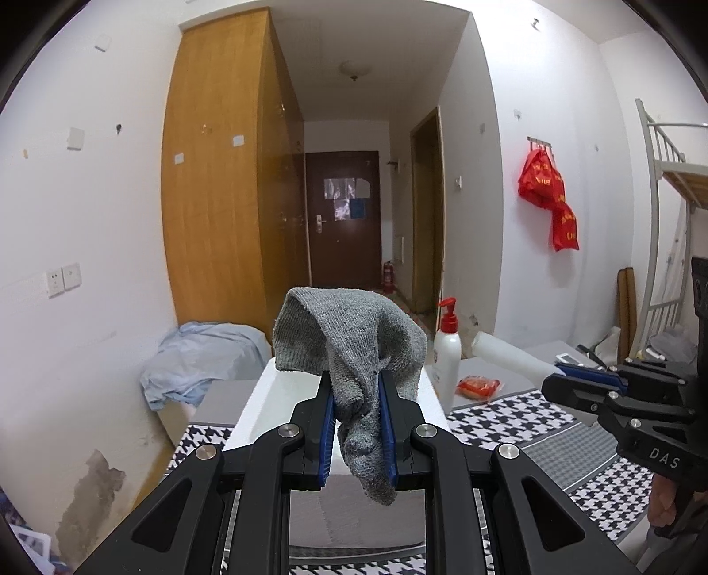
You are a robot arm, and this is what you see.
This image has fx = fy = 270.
From the lens, the grey sock @ (x=354, y=354) is about 0.10 m away.
The spot at pixel (x=187, y=333) and the grey sock @ (x=354, y=354) sit about 1.53 m from each other.
The scene depth at the spot at pixel (x=544, y=229) is 1.27 m.
Of the spot at pixel (x=379, y=262) and the spot at pixel (x=573, y=183), the one with the larger depth is the spot at pixel (x=379, y=262).
